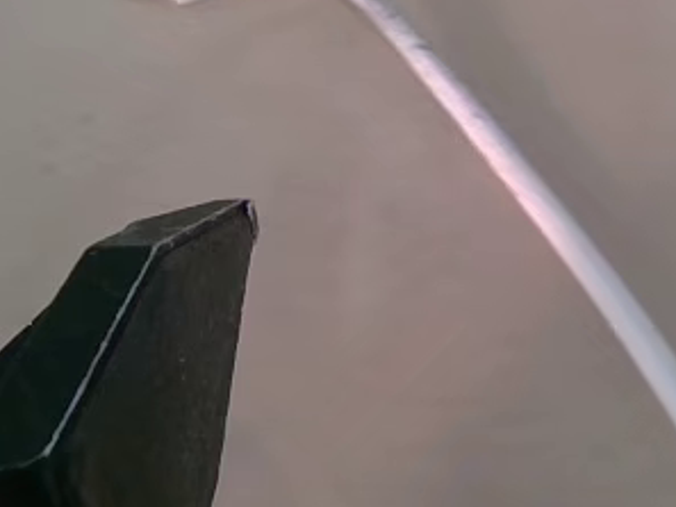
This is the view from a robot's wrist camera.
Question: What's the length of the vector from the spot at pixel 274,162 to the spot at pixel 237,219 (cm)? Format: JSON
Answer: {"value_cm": 9}

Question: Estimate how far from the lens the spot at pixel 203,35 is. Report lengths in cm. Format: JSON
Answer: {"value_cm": 21}

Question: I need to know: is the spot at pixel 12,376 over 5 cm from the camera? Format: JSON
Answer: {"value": true}

